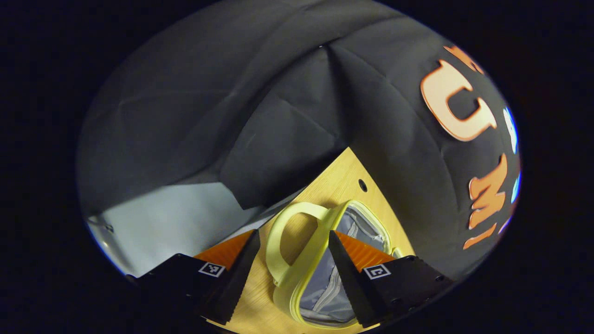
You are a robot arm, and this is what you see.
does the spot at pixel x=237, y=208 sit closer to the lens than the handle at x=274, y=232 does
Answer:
no
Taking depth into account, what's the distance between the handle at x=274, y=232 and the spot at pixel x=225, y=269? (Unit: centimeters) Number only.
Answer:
12.7
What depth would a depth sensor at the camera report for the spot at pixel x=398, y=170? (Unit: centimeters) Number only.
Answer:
53.7
